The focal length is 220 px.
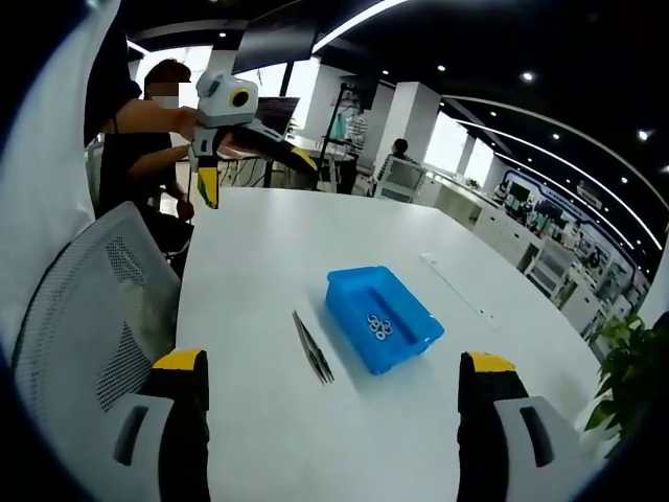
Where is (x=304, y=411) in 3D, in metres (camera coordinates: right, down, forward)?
(-0.035, 0.173, 0.198)

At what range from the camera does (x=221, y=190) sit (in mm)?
649

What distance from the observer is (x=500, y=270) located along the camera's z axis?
2.296 feet

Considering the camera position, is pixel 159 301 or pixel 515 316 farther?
pixel 515 316

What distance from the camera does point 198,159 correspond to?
20.1 cm

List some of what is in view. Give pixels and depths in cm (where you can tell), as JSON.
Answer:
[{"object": "grey mesh chair", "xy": [89, 303]}, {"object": "container", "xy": [384, 331], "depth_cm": 32.5}]

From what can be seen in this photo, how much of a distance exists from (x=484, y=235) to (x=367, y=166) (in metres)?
2.69

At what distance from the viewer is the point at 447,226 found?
95.4 centimetres

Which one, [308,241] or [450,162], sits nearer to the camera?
[308,241]

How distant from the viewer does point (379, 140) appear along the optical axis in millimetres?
4405

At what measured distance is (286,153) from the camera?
27.4 centimetres

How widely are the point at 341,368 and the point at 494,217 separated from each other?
2715 millimetres

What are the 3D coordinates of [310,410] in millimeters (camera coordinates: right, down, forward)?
(-28, 173, 201)

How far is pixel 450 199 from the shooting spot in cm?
289.5

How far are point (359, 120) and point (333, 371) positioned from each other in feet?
8.08

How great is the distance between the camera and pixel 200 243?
1.303 feet

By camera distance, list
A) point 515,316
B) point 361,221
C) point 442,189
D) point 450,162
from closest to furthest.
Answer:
point 515,316, point 361,221, point 442,189, point 450,162

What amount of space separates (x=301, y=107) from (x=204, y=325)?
176.59 inches
